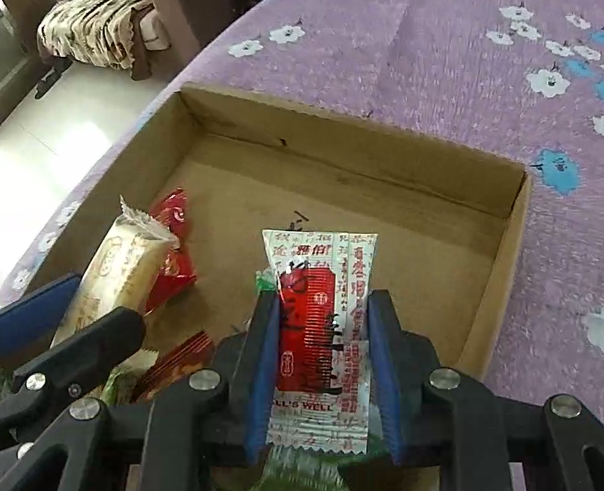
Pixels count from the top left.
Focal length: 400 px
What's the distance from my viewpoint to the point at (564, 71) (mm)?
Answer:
199 mm.
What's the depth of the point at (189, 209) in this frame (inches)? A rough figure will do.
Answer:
9 in.
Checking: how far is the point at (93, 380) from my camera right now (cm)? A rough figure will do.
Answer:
11 cm.
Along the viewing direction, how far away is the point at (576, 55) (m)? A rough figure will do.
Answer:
0.20 m.
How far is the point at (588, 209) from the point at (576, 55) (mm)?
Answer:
126 mm.
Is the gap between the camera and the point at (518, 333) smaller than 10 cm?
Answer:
No.
